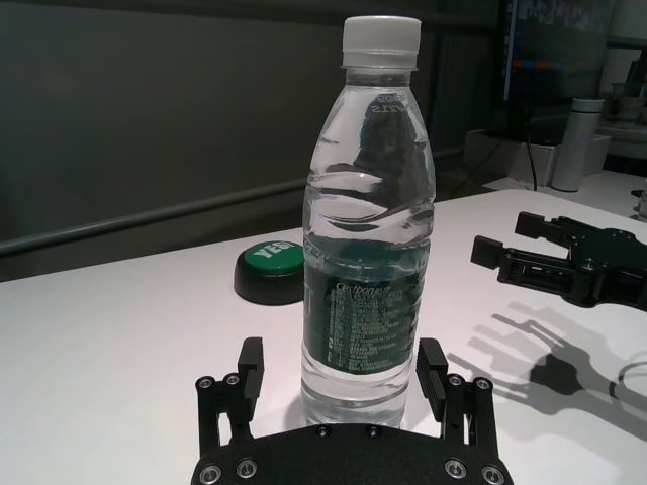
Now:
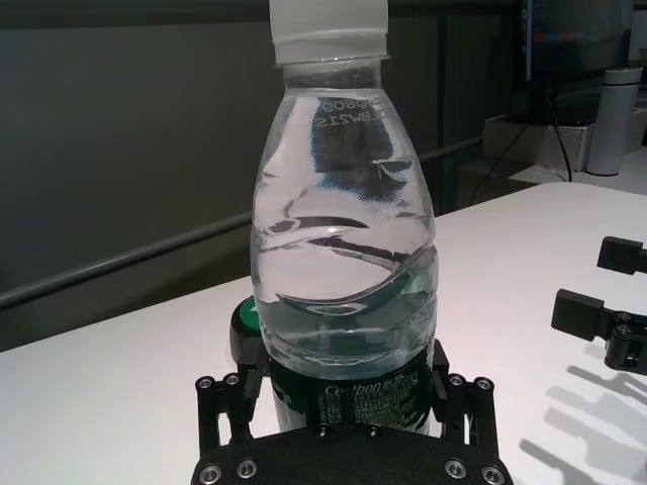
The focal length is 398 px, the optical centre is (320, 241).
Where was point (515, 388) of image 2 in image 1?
[451, 324]
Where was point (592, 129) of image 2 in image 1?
[559, 150]
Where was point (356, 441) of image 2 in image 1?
on the gripper
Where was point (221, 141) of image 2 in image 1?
[228, 125]
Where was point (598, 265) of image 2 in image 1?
[515, 231]
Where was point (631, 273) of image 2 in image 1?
[535, 238]
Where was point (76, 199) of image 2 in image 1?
[91, 162]
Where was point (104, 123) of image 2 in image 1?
[125, 96]
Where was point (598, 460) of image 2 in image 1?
[499, 367]
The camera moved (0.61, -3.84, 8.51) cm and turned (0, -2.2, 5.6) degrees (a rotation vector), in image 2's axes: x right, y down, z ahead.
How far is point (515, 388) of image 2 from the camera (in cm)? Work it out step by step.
Same point in image 1: (451, 324)
Lens distortion: small
Without the rotation = (451, 324) rotated by (0, 2.2, -5.6) degrees = (476, 311)
Disparity in y = 311 - 388 = -77 px
Pixels from centre = 311 - 241 = 70 px
Depth = (focal length · move down - pixels from centre · move ahead) / disparity = (398 · (-3.84) - 70 · 8.51) / (-77) = (-1528.32 - 595.7) / (-77) = -2124.02 / (-77) = 27.6 cm
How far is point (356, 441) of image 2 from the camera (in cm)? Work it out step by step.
Same point in image 1: it moves with the camera, so can't triangulate
Depth by eye ≈ 10.5 cm
